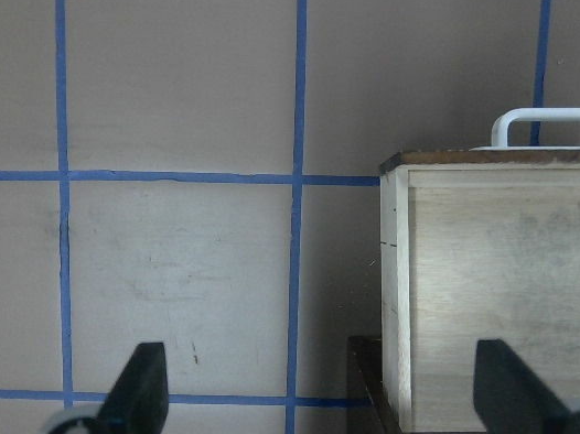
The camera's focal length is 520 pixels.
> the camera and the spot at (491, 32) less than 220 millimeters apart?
No.
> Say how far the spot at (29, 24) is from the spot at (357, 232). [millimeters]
391
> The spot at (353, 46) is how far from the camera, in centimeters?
51.7
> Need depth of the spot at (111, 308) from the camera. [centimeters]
54.0
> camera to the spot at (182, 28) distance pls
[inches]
20.2
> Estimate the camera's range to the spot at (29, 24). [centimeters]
51.1
